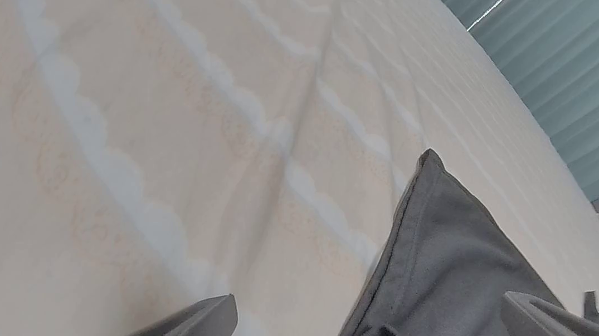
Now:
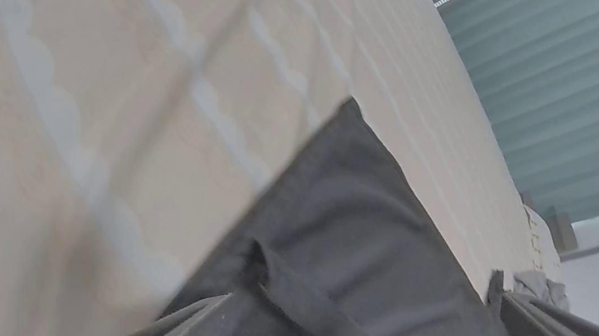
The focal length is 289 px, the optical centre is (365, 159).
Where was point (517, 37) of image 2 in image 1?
[553, 43]
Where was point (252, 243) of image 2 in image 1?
[380, 329]
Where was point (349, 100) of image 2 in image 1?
[428, 152]
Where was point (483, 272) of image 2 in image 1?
[577, 298]
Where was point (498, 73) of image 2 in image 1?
[543, 84]
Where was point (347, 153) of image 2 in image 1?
[439, 209]
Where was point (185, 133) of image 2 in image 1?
[290, 224]
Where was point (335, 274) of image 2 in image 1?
out of view
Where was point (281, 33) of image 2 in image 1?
[352, 98]
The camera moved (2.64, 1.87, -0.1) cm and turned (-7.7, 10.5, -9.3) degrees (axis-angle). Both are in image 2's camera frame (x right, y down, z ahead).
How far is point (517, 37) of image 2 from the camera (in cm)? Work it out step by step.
Same point in image 1: (553, 43)
Lens distortion: too large to triangulate
Depth ≈ 139.7 cm
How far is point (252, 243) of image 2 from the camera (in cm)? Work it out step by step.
Same point in image 1: (380, 329)
Lens distortion: too large to triangulate
Depth ≈ 13.8 cm
